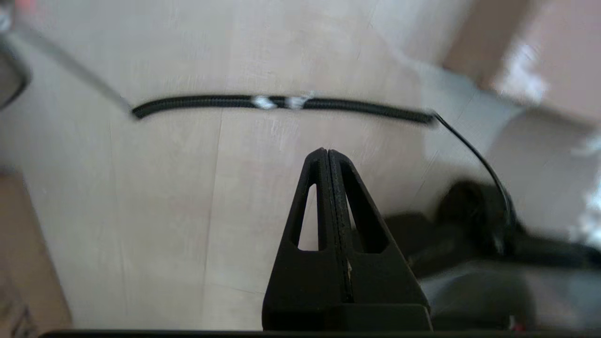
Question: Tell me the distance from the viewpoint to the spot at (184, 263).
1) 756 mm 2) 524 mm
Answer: 1

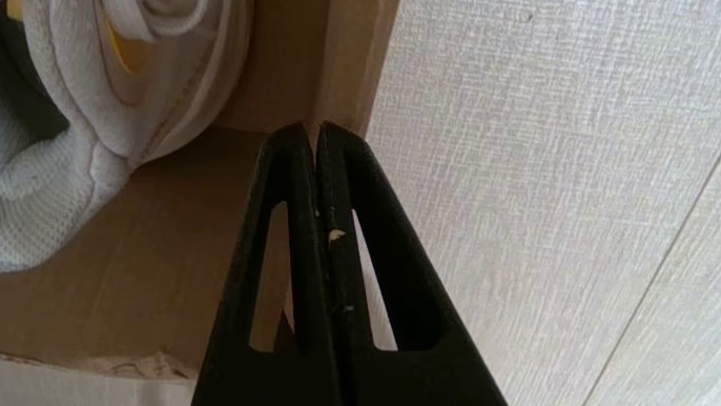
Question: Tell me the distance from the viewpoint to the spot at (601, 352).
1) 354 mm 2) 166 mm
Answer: 1

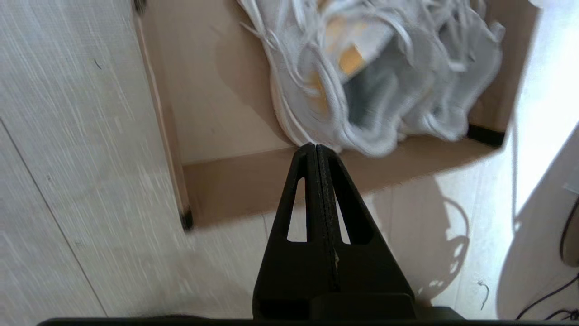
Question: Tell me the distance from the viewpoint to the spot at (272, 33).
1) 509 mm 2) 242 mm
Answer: 2

